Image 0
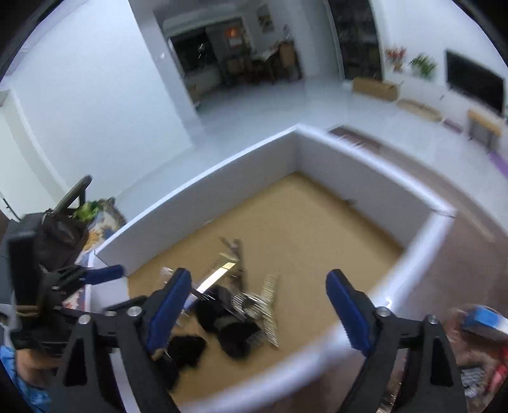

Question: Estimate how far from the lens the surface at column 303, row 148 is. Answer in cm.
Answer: roughly 37 centimeters

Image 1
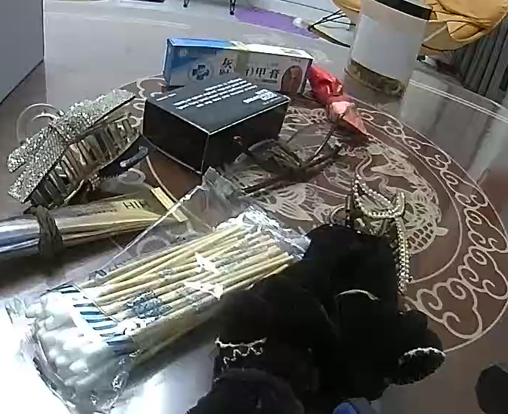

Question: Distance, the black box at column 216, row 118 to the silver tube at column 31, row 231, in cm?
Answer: roughly 15 centimeters

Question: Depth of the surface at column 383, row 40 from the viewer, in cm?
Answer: roughly 50 centimeters

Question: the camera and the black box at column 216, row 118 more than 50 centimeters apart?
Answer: no

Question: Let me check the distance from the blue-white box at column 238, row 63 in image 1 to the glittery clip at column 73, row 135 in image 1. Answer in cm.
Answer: roughly 22 centimeters

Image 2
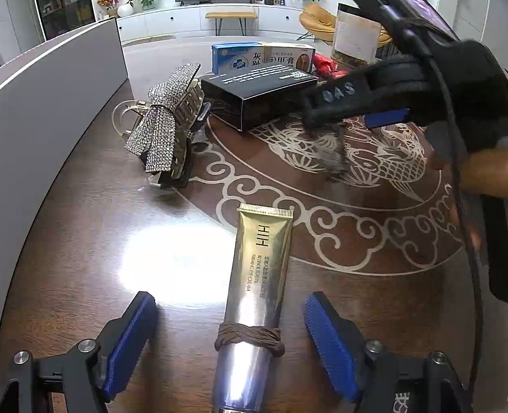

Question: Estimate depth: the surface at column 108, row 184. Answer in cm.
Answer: roughly 17 centimeters

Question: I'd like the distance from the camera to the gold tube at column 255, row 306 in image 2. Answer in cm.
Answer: roughly 10 centimeters

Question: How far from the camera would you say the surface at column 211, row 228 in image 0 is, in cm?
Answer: roughly 36 centimeters

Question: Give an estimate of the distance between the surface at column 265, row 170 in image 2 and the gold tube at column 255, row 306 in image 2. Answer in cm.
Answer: roughly 11 centimeters

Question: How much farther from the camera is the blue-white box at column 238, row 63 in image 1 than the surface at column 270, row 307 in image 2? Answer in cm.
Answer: 30 centimeters

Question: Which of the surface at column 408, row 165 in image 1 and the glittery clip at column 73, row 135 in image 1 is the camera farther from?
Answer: the surface at column 408, row 165 in image 1

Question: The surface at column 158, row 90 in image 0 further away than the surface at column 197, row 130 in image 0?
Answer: no

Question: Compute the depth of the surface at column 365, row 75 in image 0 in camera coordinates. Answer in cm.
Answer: roughly 206 centimeters

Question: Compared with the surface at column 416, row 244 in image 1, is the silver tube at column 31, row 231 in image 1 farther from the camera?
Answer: no

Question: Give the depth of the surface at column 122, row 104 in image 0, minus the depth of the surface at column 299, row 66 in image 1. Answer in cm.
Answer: 78 centimeters

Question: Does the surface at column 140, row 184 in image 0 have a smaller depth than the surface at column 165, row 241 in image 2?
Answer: no

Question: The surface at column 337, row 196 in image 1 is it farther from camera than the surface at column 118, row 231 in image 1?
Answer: yes

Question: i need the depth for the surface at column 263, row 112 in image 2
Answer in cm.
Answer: roughly 21 centimeters

